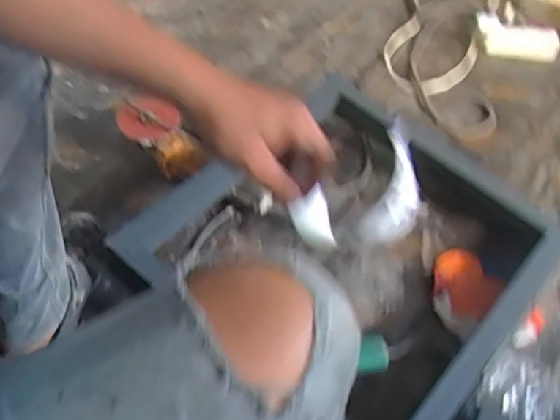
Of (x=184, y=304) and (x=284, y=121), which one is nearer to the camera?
(x=184, y=304)

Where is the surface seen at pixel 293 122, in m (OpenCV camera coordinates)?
(0.008, -0.064, 0.433)

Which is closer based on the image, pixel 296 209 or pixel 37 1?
pixel 37 1

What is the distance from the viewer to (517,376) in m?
0.770

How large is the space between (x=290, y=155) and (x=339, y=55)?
3.044 ft

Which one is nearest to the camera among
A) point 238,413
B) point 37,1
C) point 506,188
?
point 238,413

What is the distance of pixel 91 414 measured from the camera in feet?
0.889

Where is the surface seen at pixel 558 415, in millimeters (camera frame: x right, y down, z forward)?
(370, 280, 746)

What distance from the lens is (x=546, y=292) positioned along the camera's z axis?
855 mm

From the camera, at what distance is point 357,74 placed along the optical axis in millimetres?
1293

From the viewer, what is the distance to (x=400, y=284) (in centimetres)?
87.1

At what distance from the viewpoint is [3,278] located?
2.001ft

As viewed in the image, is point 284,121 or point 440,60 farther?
point 440,60

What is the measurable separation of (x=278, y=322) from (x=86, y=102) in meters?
0.919

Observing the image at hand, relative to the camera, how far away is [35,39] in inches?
15.62

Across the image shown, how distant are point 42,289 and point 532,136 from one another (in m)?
0.971

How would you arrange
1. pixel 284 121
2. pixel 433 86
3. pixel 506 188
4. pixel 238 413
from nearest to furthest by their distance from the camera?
pixel 238 413 < pixel 284 121 < pixel 506 188 < pixel 433 86

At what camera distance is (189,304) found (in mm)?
302

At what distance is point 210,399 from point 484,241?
0.850 metres

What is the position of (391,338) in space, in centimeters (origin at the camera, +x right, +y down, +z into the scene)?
(15.6, 18.7, 78.8)

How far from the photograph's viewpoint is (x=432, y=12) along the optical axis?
1.378 meters

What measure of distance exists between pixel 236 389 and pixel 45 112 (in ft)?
1.388

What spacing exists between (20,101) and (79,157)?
49.3cm
